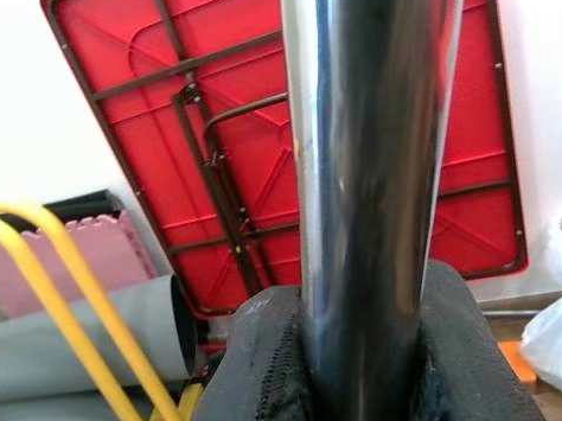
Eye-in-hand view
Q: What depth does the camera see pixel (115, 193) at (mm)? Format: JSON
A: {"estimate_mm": 1301}
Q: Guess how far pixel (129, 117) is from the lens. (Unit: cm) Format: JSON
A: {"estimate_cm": 112.3}
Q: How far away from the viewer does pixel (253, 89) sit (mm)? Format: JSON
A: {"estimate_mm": 1027}
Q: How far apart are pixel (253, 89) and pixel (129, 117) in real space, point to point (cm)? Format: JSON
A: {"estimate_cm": 30.4}
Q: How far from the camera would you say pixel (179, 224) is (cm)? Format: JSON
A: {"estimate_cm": 121.8}
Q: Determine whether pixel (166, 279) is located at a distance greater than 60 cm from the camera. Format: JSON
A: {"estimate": true}
